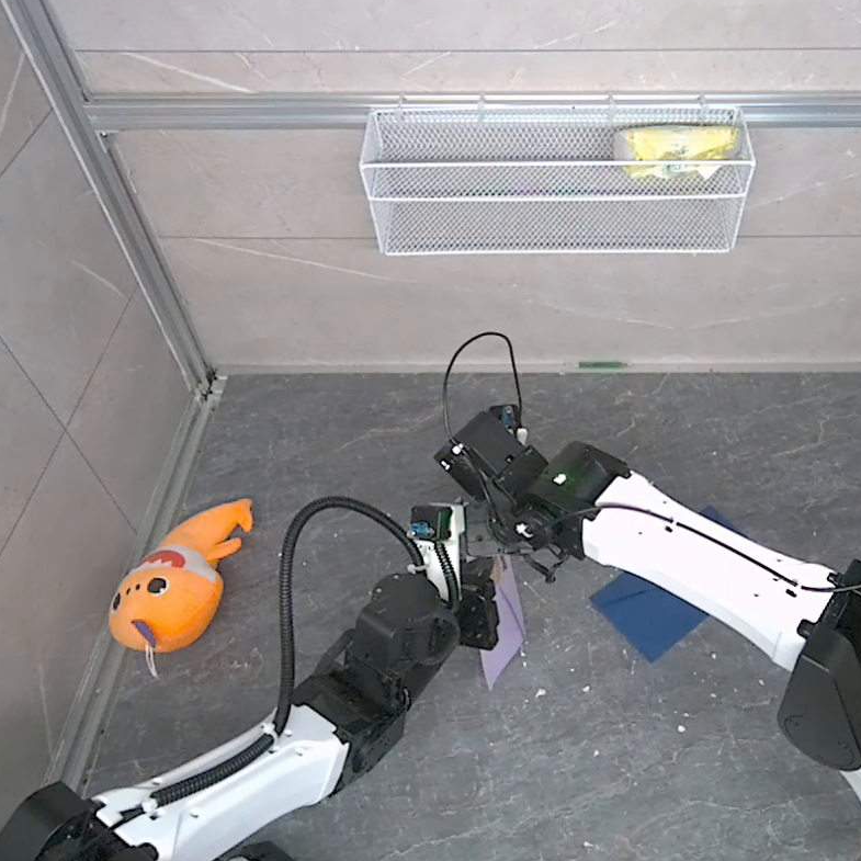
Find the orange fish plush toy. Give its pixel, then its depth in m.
(166, 601), 0.883 m
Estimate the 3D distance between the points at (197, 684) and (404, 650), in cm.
40.5
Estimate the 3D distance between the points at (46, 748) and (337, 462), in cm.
47.4
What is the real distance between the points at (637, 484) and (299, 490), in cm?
62.5
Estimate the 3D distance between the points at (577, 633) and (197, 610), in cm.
43.3
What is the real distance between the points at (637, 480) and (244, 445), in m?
0.73
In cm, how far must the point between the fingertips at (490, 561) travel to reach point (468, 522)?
9.0
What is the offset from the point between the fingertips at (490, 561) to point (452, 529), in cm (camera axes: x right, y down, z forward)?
-2.9, -4.6, -10.8
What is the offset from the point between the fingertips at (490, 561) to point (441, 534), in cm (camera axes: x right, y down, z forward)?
-3.7, -4.3, -12.2
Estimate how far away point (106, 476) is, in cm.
101.8
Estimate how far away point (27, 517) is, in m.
0.86
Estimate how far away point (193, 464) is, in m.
1.14
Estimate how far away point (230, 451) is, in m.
1.14
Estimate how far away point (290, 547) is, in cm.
64.2
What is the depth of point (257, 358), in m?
1.26
